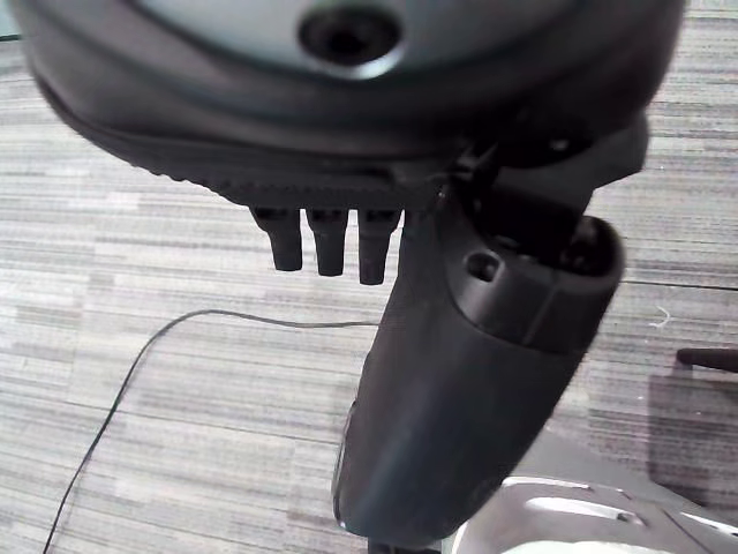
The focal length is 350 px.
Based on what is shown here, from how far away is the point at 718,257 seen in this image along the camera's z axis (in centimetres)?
62.4

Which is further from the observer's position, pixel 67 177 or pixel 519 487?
pixel 67 177

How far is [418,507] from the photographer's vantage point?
8.7 centimetres

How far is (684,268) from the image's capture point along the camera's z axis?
2.067ft

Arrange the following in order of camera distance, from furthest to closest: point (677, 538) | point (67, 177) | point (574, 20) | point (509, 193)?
point (67, 177)
point (677, 538)
point (509, 193)
point (574, 20)

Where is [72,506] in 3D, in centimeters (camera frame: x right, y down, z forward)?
(-61.5, 45.0, 71.0)

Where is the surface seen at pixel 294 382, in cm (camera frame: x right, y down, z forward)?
(-14.9, 18.7, 68.8)

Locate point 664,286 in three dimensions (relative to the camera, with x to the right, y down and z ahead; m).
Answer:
(0.531, -0.002, 0.630)

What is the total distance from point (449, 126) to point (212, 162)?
36 millimetres

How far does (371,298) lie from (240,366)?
0.30 m

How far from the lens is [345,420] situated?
66.2 centimetres

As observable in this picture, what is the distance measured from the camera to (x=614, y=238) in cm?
5.7

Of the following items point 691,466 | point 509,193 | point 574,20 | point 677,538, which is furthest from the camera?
point 691,466

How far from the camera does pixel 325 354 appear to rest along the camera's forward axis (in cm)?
68.9

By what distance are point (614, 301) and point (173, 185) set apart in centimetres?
94.4

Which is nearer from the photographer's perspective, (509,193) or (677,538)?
(509,193)

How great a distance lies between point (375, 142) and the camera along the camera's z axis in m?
0.05

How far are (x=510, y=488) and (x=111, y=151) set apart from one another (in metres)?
0.22

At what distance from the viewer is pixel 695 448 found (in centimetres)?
58.5

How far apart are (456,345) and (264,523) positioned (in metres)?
0.76

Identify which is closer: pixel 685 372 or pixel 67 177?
pixel 685 372

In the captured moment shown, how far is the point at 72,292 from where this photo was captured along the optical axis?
2.590ft

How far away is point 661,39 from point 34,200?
1.18 metres
